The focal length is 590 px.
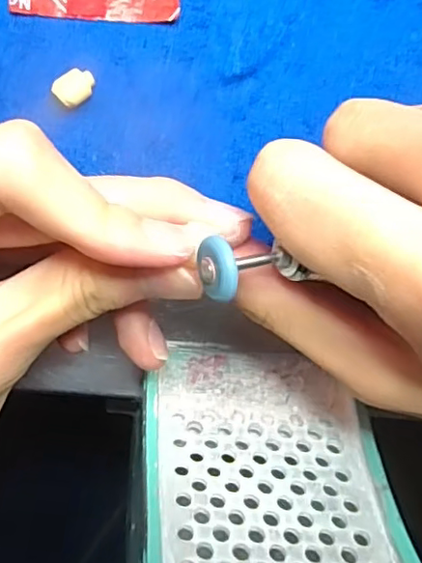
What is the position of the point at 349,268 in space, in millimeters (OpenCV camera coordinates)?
(27, -3, 120)

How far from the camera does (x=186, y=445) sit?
0.188 meters

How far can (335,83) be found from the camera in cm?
21.4

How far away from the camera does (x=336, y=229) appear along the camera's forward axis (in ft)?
0.394

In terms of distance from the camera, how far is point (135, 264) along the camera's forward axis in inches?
5.09

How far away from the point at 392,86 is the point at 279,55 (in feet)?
0.139

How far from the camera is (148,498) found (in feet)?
0.553

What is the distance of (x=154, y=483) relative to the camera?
173 mm

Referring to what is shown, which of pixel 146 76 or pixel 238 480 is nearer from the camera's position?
pixel 238 480

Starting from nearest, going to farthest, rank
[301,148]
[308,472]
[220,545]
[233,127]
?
[301,148] → [220,545] → [308,472] → [233,127]

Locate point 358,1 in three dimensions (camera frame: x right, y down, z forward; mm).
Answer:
(52, -101, 215)

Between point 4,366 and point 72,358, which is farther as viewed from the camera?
point 72,358

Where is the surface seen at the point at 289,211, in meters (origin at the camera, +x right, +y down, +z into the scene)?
(0.016, -0.015, 0.125)

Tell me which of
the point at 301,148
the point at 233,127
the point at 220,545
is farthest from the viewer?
the point at 233,127

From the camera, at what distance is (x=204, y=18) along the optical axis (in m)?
0.206

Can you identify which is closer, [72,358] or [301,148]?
[301,148]

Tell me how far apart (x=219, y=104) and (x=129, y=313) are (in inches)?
3.41

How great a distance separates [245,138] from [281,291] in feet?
0.274

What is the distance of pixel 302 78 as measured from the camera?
8.35 inches

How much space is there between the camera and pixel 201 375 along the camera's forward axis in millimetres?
200

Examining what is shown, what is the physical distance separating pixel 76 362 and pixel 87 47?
114mm

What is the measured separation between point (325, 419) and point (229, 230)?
0.093m
